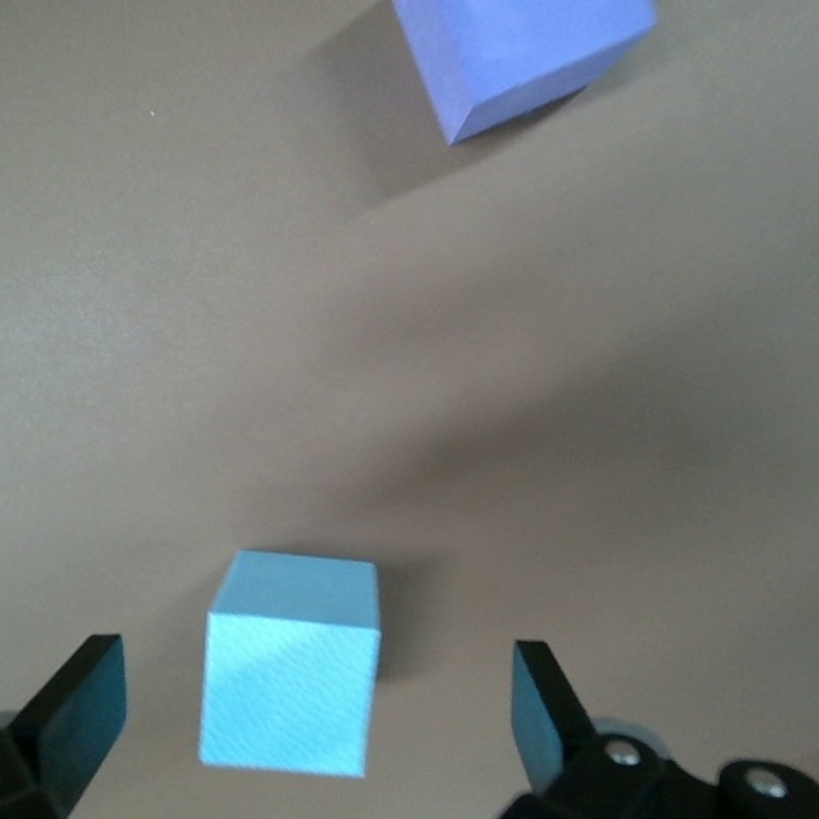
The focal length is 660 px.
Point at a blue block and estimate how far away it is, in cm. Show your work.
Pixel: (292, 621)
Edge pixels: (281, 770), (300, 556)
Apparent size = √((300 − 281)² + (770 − 556)²) = 215 px
Physical size ≈ 8.1 cm
Distance = focal length × physical size ÷ apparent size = 660 × 8.1 ÷ 215 = 24.9 cm
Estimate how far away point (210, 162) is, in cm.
25.9
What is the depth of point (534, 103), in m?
0.242
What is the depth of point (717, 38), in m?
0.252
